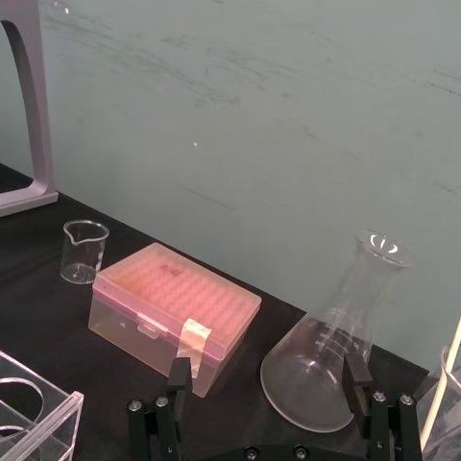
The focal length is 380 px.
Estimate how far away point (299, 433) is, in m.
0.28
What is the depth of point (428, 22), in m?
0.52
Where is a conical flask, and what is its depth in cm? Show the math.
Position in the image: (318, 365)
Edges: (294, 425), (365, 233)
Apparent span = sqrt((365 - 294)^2 + (425 - 233)^2) = 205 px
Physical span: about 15.4 cm
Depth = focal length * physical span / apparent span = 380 * 15.4 / 205 = 28.5 cm
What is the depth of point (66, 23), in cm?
69.3
